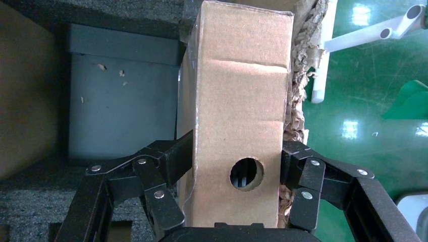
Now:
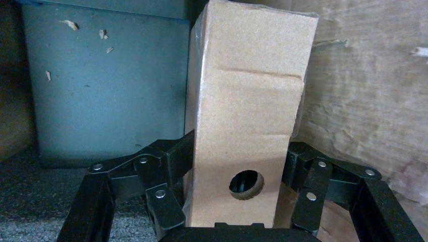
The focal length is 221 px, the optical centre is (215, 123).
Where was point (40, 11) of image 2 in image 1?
[82, 59]
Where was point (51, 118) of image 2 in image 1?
[80, 129]
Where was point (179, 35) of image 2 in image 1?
[173, 74]
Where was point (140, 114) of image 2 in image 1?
[143, 127]
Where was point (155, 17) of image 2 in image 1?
[157, 63]
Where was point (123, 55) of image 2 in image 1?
[134, 87]
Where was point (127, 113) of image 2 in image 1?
[134, 126]
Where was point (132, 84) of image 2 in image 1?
[139, 107]
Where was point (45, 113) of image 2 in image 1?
[76, 125]
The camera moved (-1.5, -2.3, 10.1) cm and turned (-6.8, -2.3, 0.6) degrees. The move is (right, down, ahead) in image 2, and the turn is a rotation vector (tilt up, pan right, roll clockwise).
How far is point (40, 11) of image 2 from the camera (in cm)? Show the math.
Match in image 1: (82, 59)
Lens distortion: small
Corrected for the turn = (82, 59) rotated by (6.8, 2.3, -0.6) degrees = (88, 33)
Parallax in x = 88 - 40 = 48 px
Pixels from centre = 88 - 215 = -127 px
Depth = (focal length * move right - pixels from centre * move ahead) / parallax = (221 * (-1.5) - (-127) * 10.1) / 48 = (-331.5 - (-1282.7)) / 48 = 951.2 / 48 = 19.8 cm
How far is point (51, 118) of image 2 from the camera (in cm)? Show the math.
Match in image 1: (80, 129)
Lens distortion: small
Corrected for the turn = (80, 129) rotated by (6.8, 2.3, -0.6) degrees = (91, 104)
Parallax in x = 91 - 51 = 40 px
Pixels from centre = 91 - 215 = -124 px
Depth = (focal length * move right - pixels from centre * move ahead) / parallax = (221 * (-1.5) - (-124) * 10.1) / 40 = (-331.5 - (-1252.4)) / 40 = 920.9 / 40 = 23.0 cm
